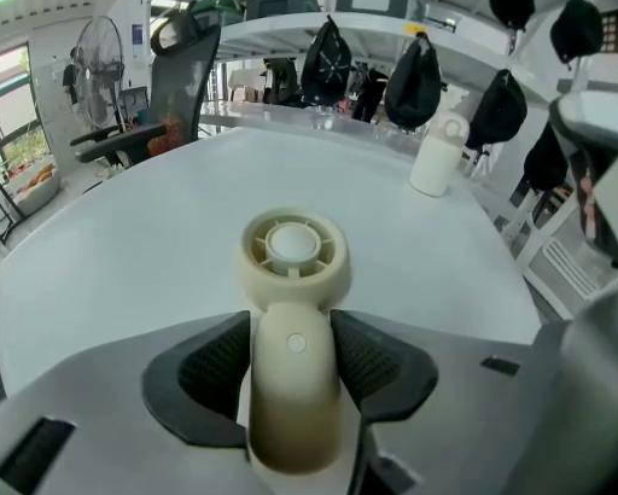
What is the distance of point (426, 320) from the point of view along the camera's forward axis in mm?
139

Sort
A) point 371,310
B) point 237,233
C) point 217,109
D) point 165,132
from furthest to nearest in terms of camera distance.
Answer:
point 217,109 > point 165,132 > point 237,233 > point 371,310

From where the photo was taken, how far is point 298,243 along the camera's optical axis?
10.5 centimetres

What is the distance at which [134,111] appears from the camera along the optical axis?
2481 mm

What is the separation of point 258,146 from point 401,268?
0.373 m

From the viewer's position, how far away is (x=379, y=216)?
0.233 metres

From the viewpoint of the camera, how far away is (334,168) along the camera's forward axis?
322mm

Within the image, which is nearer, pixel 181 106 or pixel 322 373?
pixel 322 373

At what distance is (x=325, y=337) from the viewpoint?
0.087m

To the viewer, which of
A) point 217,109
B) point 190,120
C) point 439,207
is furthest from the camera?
point 217,109

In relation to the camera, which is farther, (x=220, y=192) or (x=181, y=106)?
(x=181, y=106)

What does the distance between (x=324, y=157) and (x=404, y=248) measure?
0.260 metres

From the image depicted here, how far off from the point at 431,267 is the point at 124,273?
0.301m

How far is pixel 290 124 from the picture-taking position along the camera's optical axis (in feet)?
2.083

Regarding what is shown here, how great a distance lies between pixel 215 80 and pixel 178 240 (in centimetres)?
178.3

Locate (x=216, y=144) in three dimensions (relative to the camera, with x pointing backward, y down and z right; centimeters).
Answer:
(-35.0, -23.9, -21.3)

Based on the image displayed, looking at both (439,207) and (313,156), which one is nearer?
(439,207)

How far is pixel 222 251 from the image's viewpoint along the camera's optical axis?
155 mm

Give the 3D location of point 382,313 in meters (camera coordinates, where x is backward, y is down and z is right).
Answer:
(-0.142, 0.054, 0.059)

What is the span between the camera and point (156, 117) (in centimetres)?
55.8

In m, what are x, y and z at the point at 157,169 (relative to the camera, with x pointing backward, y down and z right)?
(-0.241, -0.134, -0.268)

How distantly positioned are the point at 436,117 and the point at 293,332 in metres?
0.349

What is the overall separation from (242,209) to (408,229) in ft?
0.686
